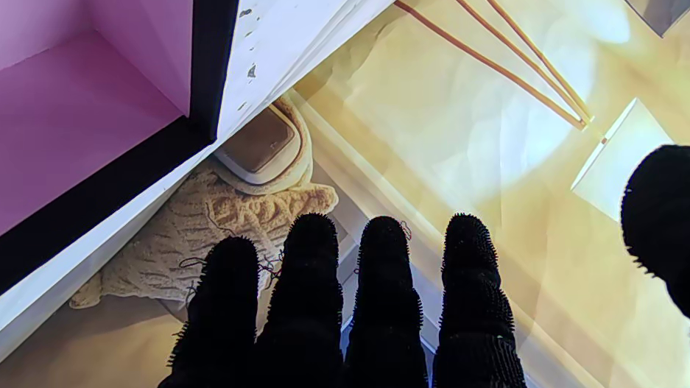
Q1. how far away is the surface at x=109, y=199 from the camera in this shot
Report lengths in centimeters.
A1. 16.5

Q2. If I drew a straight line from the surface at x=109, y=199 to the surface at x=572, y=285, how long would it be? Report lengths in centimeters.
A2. 60.0

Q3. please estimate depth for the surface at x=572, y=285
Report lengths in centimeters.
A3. 56.8

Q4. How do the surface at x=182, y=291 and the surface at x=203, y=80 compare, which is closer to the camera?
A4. surface at x=203, y=80

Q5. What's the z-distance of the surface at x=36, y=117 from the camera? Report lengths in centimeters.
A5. 16.6

